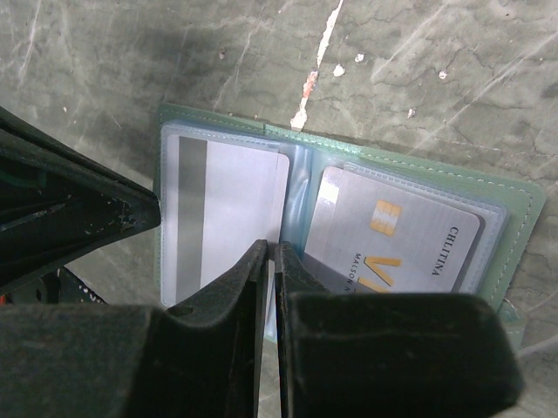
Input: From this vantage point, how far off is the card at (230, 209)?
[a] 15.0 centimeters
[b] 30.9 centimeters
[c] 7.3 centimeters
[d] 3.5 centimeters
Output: a
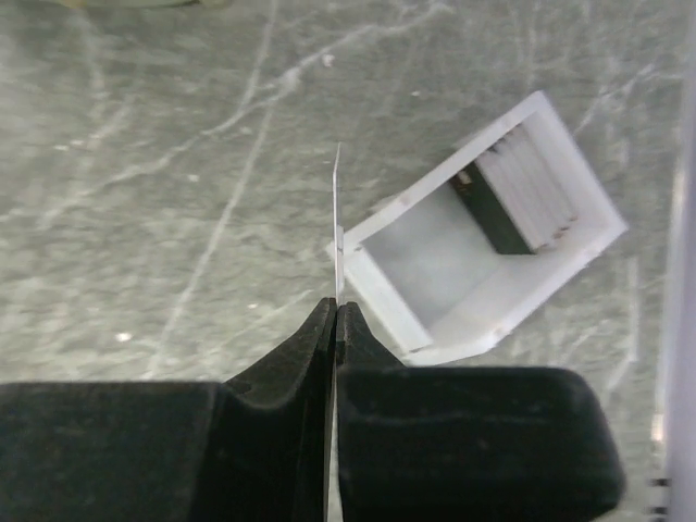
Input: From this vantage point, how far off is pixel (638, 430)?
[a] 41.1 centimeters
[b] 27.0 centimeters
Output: a
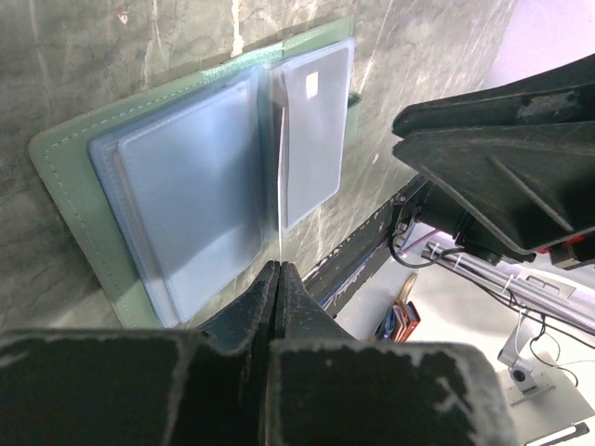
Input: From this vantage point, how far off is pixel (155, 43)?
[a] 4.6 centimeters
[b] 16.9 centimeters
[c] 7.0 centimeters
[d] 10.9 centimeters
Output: d
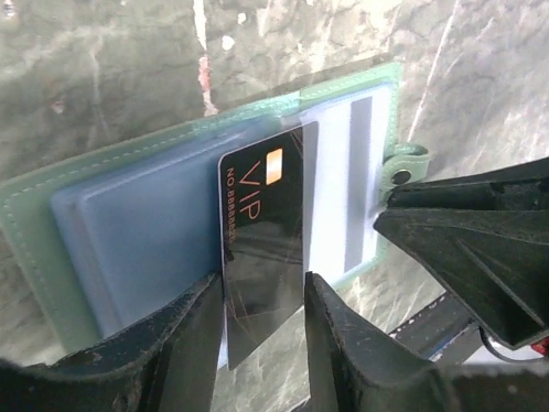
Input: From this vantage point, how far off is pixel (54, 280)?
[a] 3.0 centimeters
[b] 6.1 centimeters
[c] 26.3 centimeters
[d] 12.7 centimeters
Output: d
